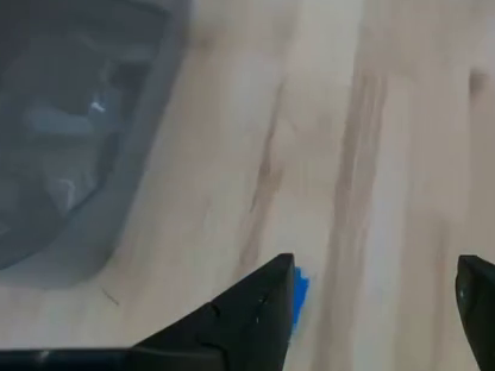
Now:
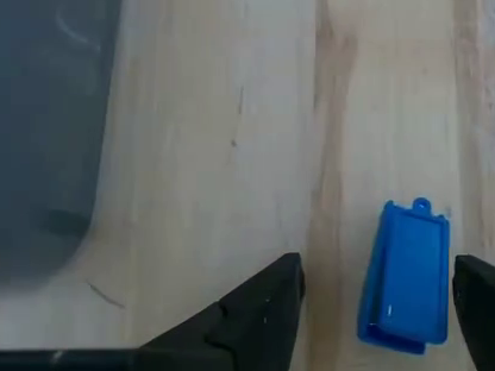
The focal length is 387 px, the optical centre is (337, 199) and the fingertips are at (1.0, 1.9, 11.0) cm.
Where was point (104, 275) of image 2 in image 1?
[113, 288]
